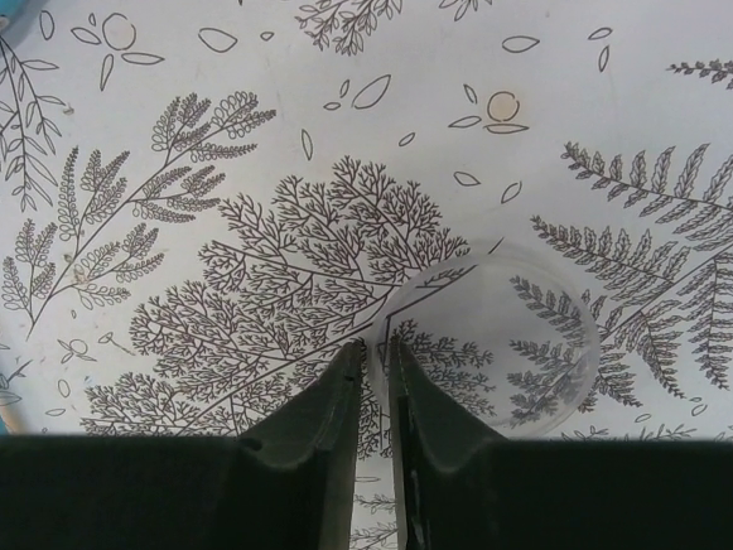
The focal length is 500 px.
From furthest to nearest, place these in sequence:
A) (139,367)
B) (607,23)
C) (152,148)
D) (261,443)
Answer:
(139,367) > (152,148) > (607,23) > (261,443)

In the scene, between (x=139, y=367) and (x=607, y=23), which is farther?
(x=139, y=367)

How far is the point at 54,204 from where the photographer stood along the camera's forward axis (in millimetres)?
142

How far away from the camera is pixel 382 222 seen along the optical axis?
13.5 cm

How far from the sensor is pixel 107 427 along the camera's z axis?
175mm

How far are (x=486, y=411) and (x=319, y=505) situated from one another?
0.11 metres

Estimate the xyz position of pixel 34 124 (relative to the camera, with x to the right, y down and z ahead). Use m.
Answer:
(-0.087, -0.040, 0.133)

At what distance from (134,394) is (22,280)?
0.05 m

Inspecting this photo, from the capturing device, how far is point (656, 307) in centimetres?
13.9

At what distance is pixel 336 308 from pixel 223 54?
73 mm

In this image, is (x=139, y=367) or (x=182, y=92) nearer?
(x=182, y=92)

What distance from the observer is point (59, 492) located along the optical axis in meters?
0.03

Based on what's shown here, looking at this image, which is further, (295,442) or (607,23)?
(607,23)

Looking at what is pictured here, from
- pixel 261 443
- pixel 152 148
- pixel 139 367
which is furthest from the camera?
pixel 139 367

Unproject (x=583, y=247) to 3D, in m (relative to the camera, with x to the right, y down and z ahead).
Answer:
(0.059, -0.007, 0.133)

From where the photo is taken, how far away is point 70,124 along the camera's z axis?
13.2 centimetres

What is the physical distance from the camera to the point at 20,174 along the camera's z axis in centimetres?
13.9

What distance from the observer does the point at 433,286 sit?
0.14 metres

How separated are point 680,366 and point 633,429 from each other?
2.6 cm

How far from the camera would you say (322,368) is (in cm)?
15.7

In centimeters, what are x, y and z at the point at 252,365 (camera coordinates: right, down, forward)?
(-3.6, 2.9, 15.8)

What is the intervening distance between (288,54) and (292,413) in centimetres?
8.4

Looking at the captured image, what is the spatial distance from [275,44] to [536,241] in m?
0.08
